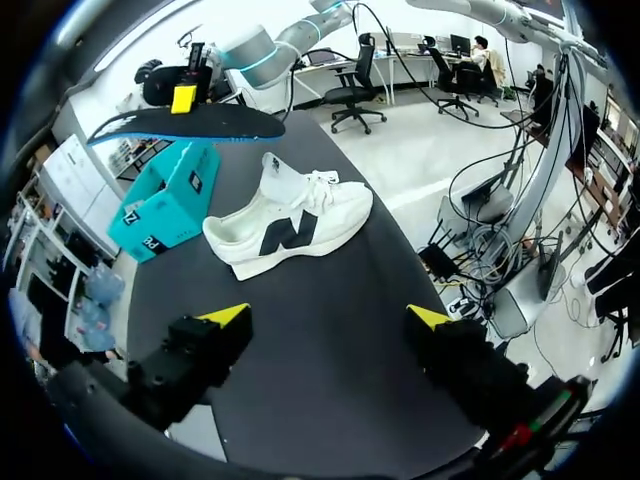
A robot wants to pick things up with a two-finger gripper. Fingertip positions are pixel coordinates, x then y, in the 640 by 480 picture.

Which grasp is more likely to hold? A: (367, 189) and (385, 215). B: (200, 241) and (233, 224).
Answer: B

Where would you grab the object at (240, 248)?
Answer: [[258, 175], [298, 162]]

